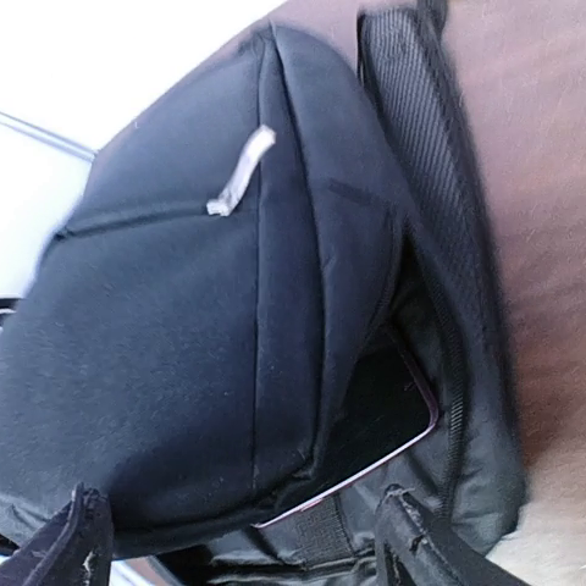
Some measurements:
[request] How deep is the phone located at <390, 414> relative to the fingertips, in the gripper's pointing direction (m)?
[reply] Moving straight along its axis, the tool tip reaches the level of the phone located at <390, 414> after 0.095 metres.
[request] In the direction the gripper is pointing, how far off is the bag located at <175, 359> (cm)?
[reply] In the pointing direction, the distance still to close between the jaws and the bag located at <175, 359> is 5.1 centimetres.
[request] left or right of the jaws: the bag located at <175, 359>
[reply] To center on the bag located at <175, 359>, the arm must translate left.
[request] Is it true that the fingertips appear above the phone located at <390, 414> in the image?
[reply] No.
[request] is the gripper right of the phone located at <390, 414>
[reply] no
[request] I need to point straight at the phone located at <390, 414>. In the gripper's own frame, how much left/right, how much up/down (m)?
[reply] The alignment correction needed for the phone located at <390, 414> in the gripper frame is 0.080 metres right and 0.053 metres down.
